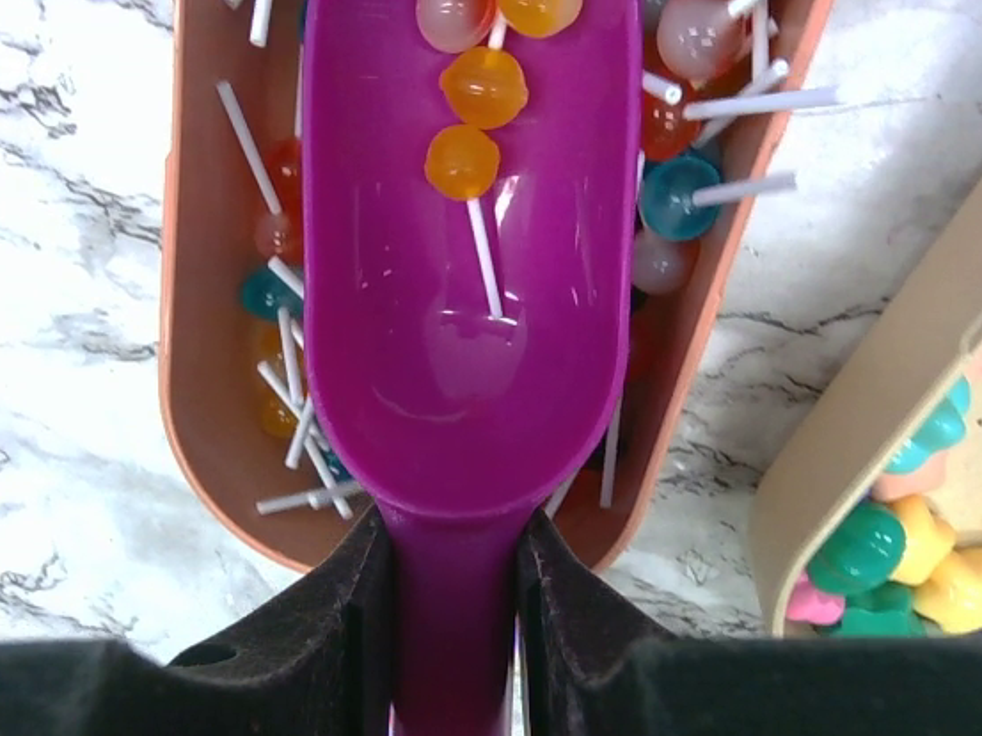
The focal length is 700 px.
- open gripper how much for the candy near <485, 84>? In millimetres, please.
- That'd be about 15 mm.
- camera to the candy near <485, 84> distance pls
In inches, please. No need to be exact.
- 5 in.
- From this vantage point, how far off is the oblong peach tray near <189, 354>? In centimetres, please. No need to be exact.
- That's 15 cm.
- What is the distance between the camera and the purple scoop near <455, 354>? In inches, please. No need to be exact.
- The camera is 6 in from the purple scoop near <455, 354>.
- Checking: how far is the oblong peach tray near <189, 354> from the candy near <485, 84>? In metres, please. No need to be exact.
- Best guess: 0.08 m.
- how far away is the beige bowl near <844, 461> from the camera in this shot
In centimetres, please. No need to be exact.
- Its depth is about 14 cm.
